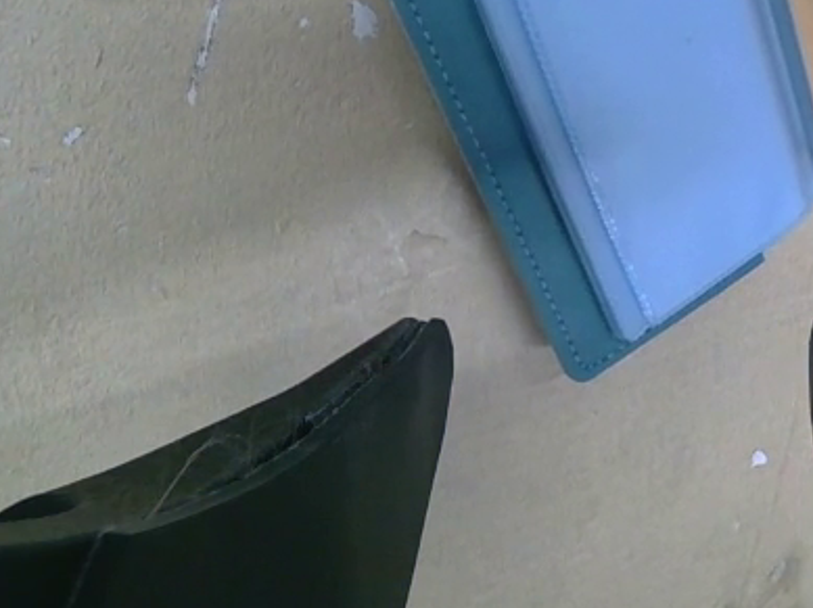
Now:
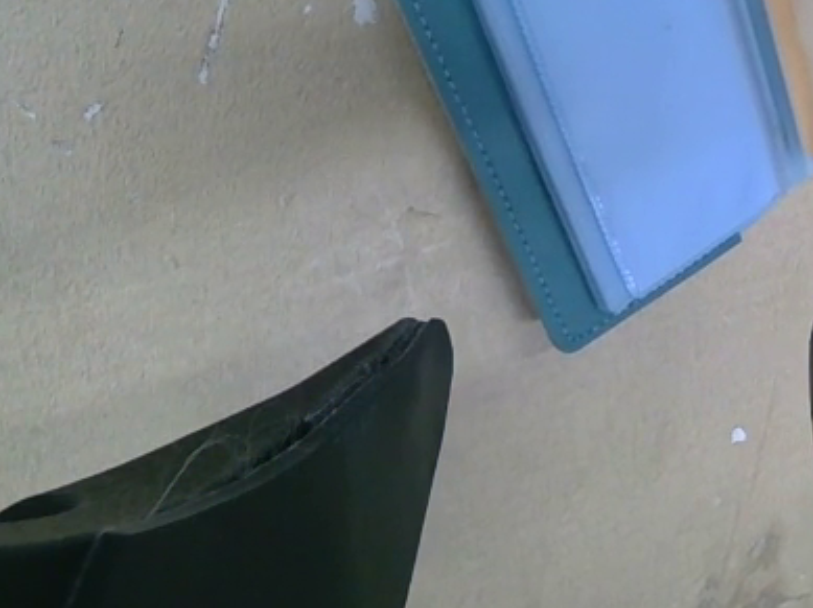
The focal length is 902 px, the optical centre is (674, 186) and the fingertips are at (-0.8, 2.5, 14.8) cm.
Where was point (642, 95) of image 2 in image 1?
[661, 110]
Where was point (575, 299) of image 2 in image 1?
[589, 326]
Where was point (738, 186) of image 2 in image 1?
[762, 204]
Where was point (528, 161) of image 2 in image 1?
[540, 185]
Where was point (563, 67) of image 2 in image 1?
[576, 84]
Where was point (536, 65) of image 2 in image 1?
[547, 82]
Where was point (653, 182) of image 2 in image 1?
[672, 202]
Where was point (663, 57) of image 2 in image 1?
[683, 70]
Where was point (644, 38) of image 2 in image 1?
[663, 51]
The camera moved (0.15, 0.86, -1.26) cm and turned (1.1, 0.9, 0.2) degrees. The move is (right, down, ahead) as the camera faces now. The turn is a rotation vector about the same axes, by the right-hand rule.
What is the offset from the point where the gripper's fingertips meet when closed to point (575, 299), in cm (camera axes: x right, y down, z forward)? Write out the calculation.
Match in image 1: (589, 326)
Lens distortion: small
Without the rotation = (589, 326) rotated by (-1.1, -0.9, -0.2) degrees = (575, 344)
Disparity in y = 344 - 299 = 45 px
Pixels from centre = 344 - 186 = 158 px
Depth = (focal length × move down - pixels from centre × move ahead) / disparity = (902 × 0.86 - 158 × (-1.26)) / 45 = (775.72 - (-199.08)) / 45 = 974.8 / 45 = 21.7 cm
Right of the camera = (x - centre x) × depth / focal length = (575 - 674) × 21.7 / 902 = -2.4 cm
Down from the camera = (y - centre y) × depth / focal length = (299 - 186) × 21.7 / 902 = 2.7 cm
Offset = (right, down, depth) - fingertips = (-2.4, 2.7, 21.7) - (-0.8, 2.5, 14.8) = (-1.6, 0.2, 6.9) cm
Between the fingers? no
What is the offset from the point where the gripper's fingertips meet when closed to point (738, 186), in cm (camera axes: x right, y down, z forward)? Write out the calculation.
Match in image 1: (762, 204)
Lens distortion: small
Without the rotation = (762, 204) rotated by (-1.1, -0.9, -0.2) degrees = (748, 221)
Disparity in y = 221 - 186 = 35 px
Pixels from centre = 221 - 186 = 35 px
Depth = (focal length × move down - pixels from centre × move ahead) / disparity = (902 × 0.86 - 35 × (-1.26)) / 35 = (775.72 - (-44.1)) / 35 = 819.82 / 35 = 23.4 cm
Right of the camera = (x - centre x) × depth / focal length = (738 - 674) × 23.4 / 902 = 1.7 cm
Down from the camera = (y - centre y) × depth / focal length = (186 - 186) × 23.4 / 902 = 0.0 cm
Offset = (right, down, depth) - fingertips = (1.7, 0.0, 23.4) - (-0.8, 2.5, 14.8) = (2.5, -2.5, 8.6) cm
Between the fingers? no
